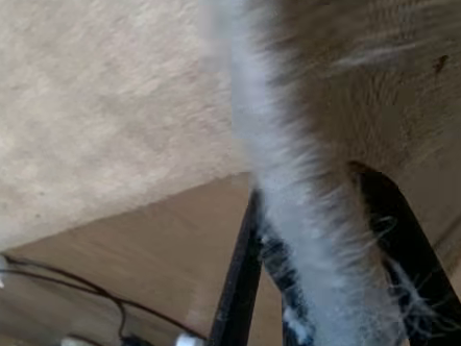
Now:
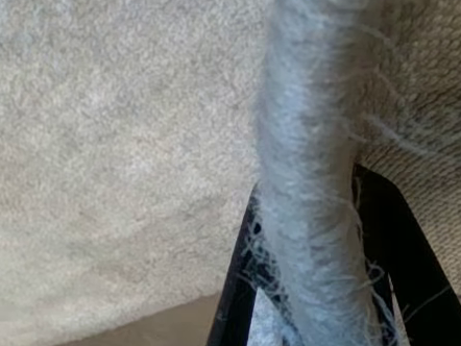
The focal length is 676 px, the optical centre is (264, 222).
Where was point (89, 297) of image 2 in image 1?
[122, 163]
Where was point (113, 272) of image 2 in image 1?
[138, 136]
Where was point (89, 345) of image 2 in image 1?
[130, 225]
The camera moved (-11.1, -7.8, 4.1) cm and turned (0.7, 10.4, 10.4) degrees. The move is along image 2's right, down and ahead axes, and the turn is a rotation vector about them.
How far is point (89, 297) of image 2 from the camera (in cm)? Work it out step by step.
Match in image 1: (122, 163)
Lens distortion: small
Corrected for the turn = (122, 163) rotated by (-0.7, -10.4, -10.4) degrees = (-20, 208)
Disparity in x = -20 - 89 = -109 px
Pixels from centre = -20 - 264 = -284 px
Depth = (focal length * move right - pixels from centre * move ahead) / disparity = (676 * (-11.1) - (-284) * 4.1) / (-109) = (-7503.6 - (-1164.4)) / (-109) = -6339.2 / (-109) = 58.2 cm
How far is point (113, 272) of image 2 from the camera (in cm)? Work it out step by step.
Match in image 1: (138, 136)
Lens distortion: small
Corrected for the turn = (138, 136) rotated by (-0.7, -10.4, -10.4) degrees = (-8, 177)
Disparity in x = -8 - 113 = -121 px
Pixels from centre = -8 - 264 = -272 px
Depth = (focal length * move right - pixels from centre * move ahead) / disparity = (676 * (-11.1) - (-272) * 4.1) / (-121) = (-7503.6 - (-1115.2)) / (-121) = -6388.4 / (-121) = 52.8 cm
